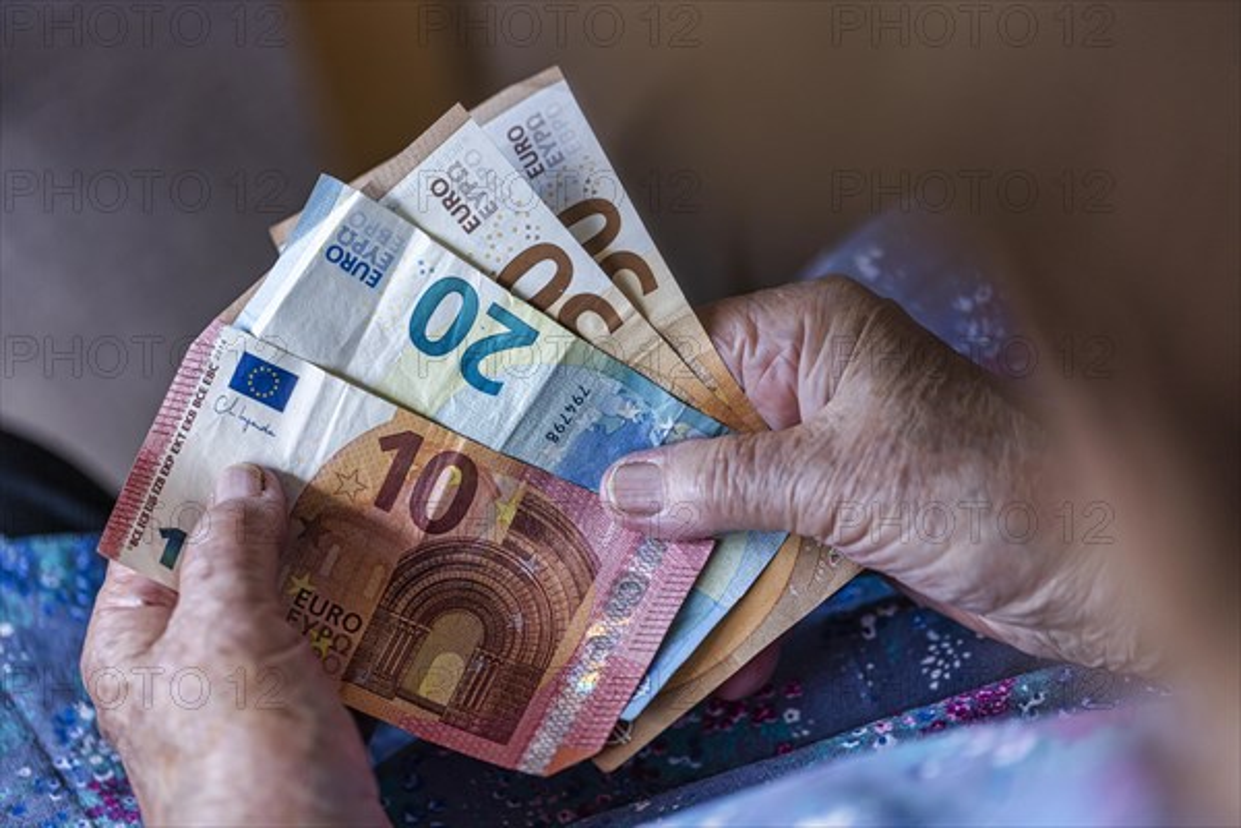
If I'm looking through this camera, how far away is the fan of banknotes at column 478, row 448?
18.3 inches
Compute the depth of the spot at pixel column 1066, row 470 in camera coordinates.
18.1 inches
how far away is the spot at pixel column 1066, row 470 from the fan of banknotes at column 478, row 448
5.5 inches
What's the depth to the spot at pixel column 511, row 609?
18.3 inches
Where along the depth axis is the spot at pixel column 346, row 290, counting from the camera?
18.2 inches
